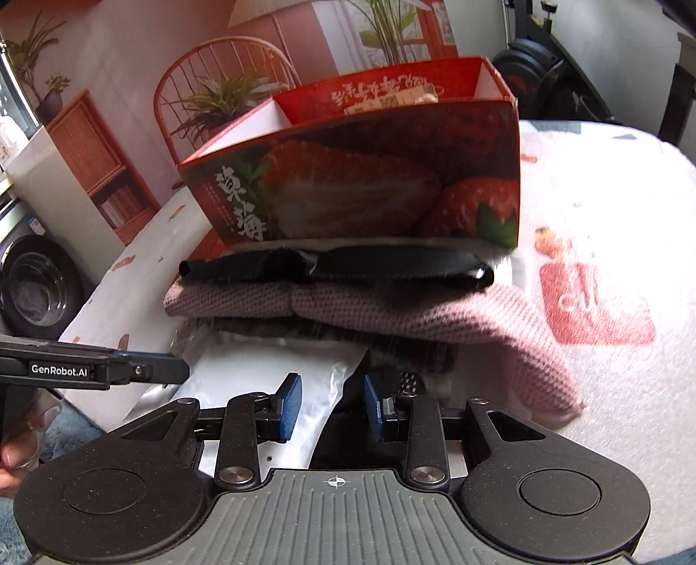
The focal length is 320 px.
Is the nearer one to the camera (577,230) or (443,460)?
(443,460)

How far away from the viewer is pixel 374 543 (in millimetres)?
41

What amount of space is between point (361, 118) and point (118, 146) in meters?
0.91

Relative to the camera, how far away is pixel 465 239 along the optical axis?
0.25m

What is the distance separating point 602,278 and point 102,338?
1.888 feet

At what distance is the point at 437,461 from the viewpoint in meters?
0.06

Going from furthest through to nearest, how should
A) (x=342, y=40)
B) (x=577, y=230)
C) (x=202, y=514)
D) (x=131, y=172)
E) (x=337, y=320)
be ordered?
(x=131, y=172) → (x=342, y=40) → (x=577, y=230) → (x=337, y=320) → (x=202, y=514)

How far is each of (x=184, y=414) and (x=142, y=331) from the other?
0.33 meters

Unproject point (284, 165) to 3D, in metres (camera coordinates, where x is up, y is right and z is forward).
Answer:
(0.113, -0.039, 0.249)

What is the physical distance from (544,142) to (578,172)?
9.5cm

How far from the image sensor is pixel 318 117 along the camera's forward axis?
42.3 cm

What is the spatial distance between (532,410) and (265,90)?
934mm

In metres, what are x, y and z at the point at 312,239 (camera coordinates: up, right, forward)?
(0.062, -0.019, 0.307)

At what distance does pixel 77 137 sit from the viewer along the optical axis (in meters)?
0.65

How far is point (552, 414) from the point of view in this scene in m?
0.14

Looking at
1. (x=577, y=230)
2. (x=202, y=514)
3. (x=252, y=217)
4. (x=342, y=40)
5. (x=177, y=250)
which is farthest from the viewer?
(x=342, y=40)

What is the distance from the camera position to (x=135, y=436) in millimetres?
67

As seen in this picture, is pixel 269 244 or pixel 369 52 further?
pixel 369 52

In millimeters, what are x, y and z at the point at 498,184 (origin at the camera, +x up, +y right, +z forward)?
(85, 118, 199)

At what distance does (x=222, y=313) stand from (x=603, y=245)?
1.086 ft

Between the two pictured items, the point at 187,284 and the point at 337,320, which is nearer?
the point at 337,320

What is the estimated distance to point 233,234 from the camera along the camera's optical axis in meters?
0.34

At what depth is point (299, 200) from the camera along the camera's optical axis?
0.900 feet
